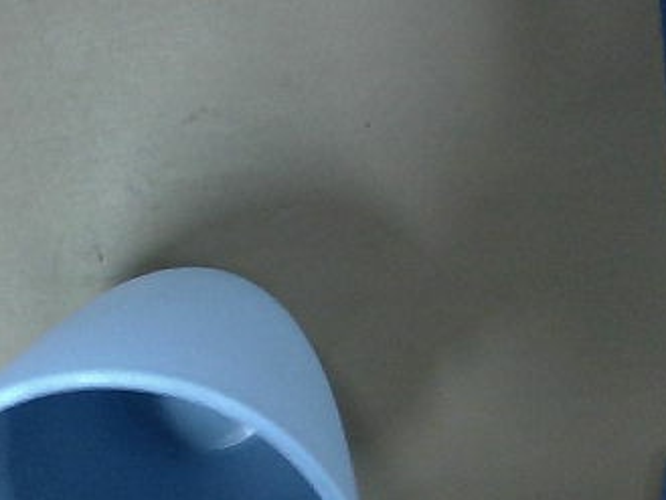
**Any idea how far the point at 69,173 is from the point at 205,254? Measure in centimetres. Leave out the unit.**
4.0

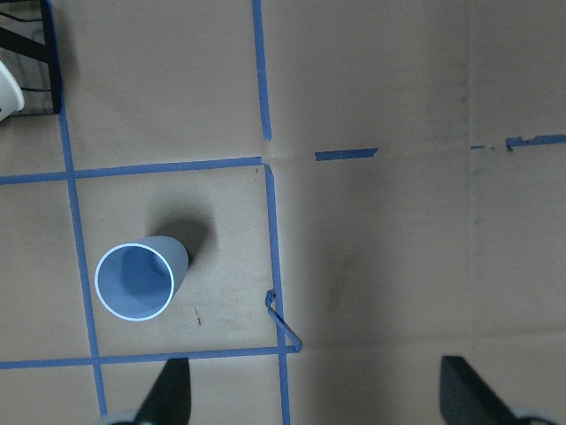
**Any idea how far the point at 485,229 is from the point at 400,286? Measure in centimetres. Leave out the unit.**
12.3

